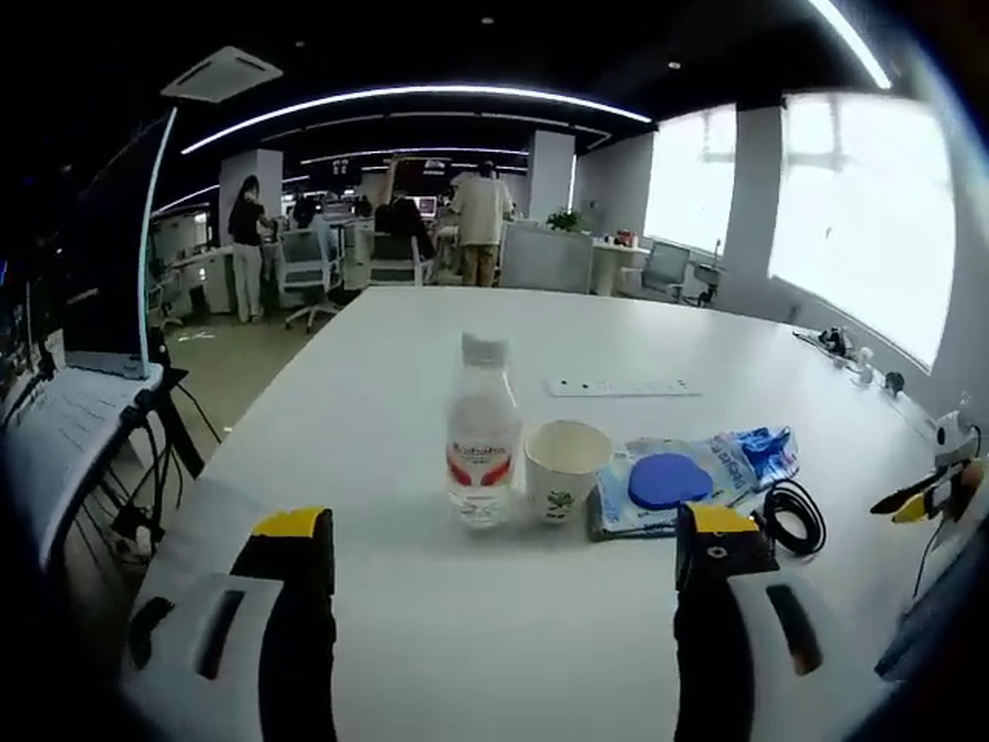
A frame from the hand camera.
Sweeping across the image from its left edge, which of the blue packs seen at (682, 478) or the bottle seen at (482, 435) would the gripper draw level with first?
The bottle

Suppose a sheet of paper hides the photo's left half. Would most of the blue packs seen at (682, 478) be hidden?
No

